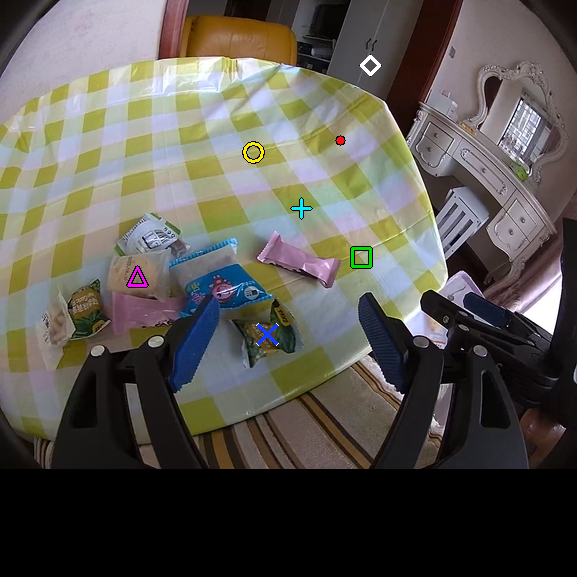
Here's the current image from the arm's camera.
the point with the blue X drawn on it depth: 165 mm
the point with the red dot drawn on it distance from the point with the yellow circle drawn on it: 161 mm
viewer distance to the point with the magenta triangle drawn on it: 161 mm
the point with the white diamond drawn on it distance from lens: 1377 mm
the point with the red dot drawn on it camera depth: 373 mm
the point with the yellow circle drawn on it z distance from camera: 369 mm
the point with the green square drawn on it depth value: 281 mm
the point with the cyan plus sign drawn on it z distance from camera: 314 mm
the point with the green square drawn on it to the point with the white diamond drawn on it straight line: 1973 mm
